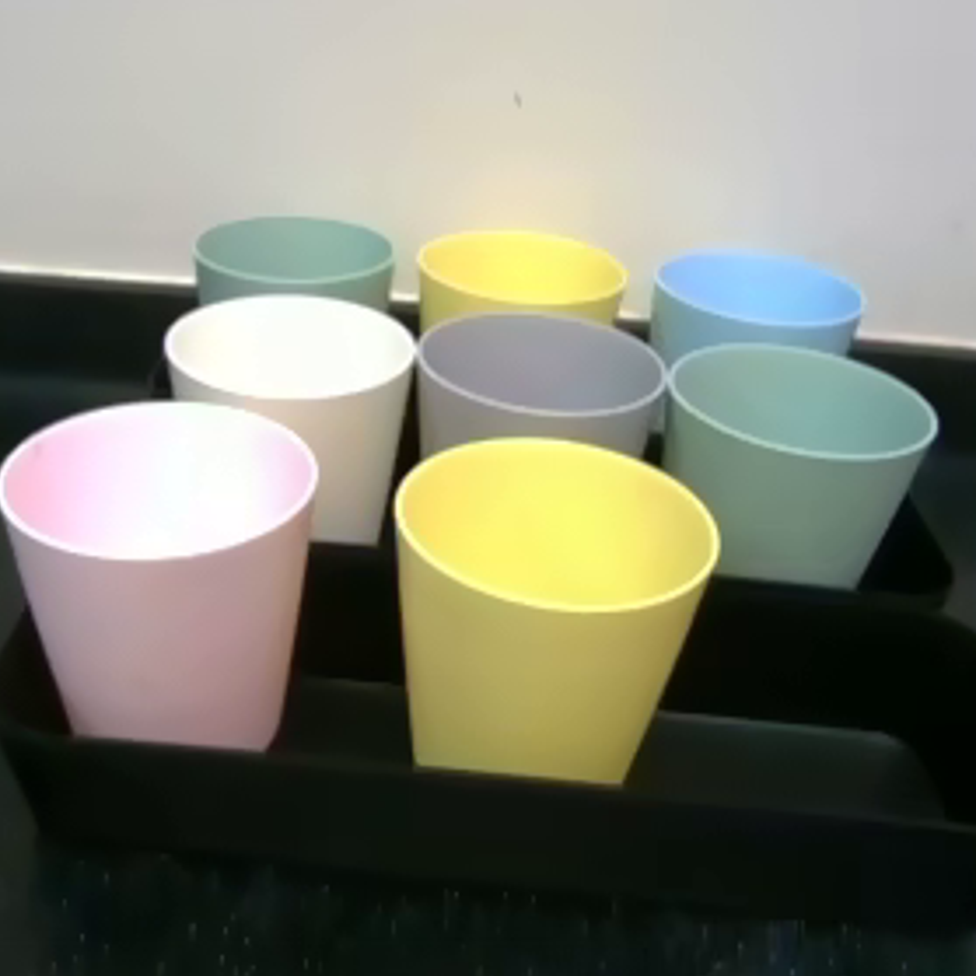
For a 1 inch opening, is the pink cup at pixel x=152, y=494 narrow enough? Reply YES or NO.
NO
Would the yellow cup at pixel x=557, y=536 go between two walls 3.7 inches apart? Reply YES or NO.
YES
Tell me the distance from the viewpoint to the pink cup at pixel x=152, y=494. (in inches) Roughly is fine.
around 12 inches
